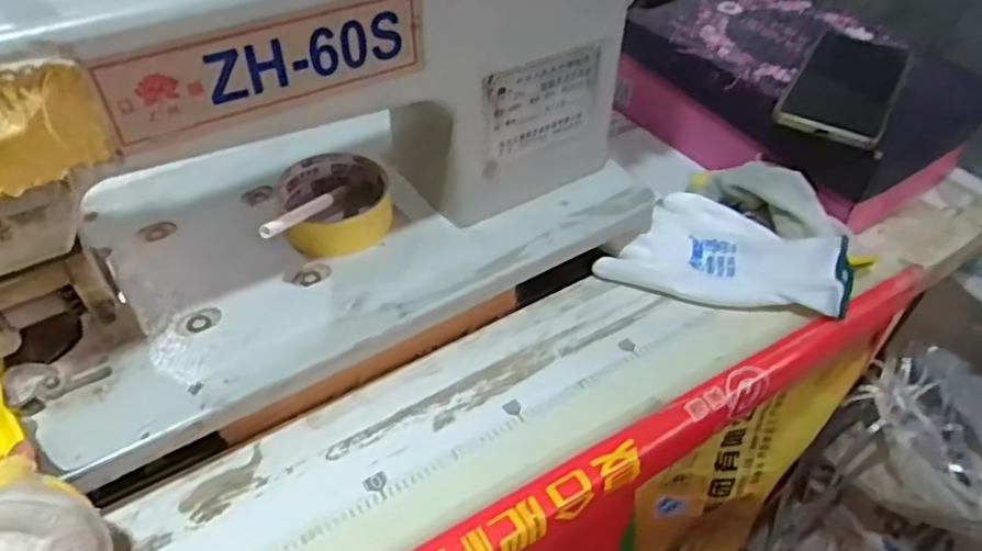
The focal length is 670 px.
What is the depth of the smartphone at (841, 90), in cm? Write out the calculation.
Edge pixels: (778, 100), (883, 134)
Actual span parallel to the image plane ≈ 9.1 cm
Apparent span = √((883 - 778)² + (134 - 100)²) = 110 px
Distance = focal length × actual span / apparent span = 670 × 9.1 / 110 = 55.4 cm
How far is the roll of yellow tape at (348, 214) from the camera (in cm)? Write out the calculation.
Edge pixels: (280, 205), (393, 205)
Actual span parallel to the image plane ≈ 8.2 cm
Apparent span = 393 - 280 = 113 px
Distance = focal length × actual span / apparent span = 670 × 8.2 / 113 = 48.6 cm
